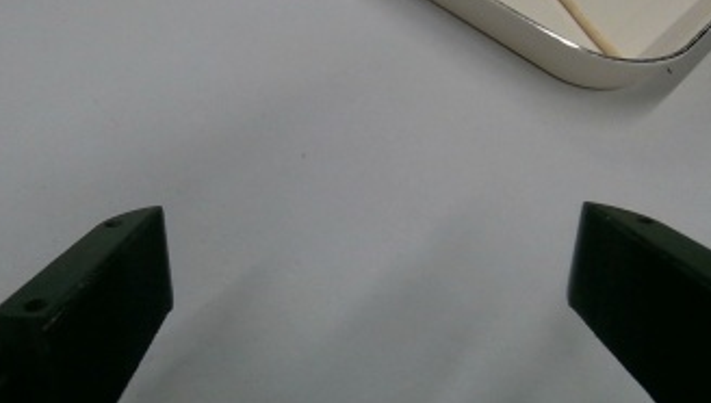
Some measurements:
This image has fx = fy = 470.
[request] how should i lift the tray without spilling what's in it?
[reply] hold it firmly by the rim and keep it level as you lift.
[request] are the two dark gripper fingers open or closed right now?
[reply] they're open, with a wide gap between them.
[request] Next, the distance between the tray seen at [512, 27] and the spot at [360, 271].
[reply] 4.2 inches
[request] depth of the tray seen at [512, 27]
[reply] 6.7 inches
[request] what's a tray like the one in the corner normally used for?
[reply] it's normally used for holding or carrying small items together.
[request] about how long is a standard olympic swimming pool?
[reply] 50 metres
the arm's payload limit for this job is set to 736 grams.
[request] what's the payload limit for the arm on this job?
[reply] the payload limit is 736 grams.
